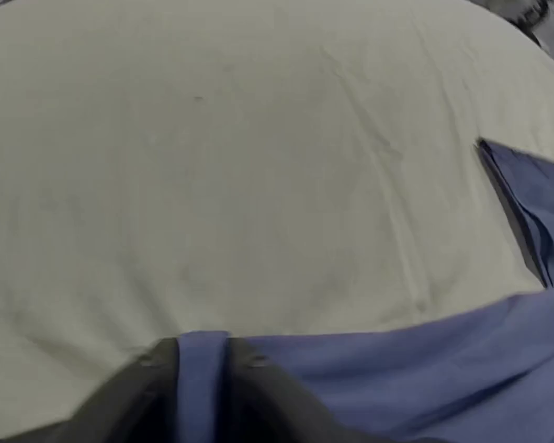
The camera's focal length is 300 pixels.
I'm trying to tell which is farther from the camera, the surface at (24, 14) or the surface at (206, 31).
Options: the surface at (24, 14) | the surface at (206, 31)
the surface at (24, 14)

How far does the camera sit from the surface at (335, 6)?
Options: 122.9 cm | 16.9 cm | 63.4 cm | 32.7 cm
32.7 cm

Which sits in front relative to the camera, the surface at (311, 52) or the surface at (0, 14)?
Options: the surface at (0, 14) | the surface at (311, 52)
the surface at (311, 52)

I'm wondering how far the surface at (311, 52) is from the surface at (103, 49).
Options: 8.9 cm | 19.3 cm
19.3 cm

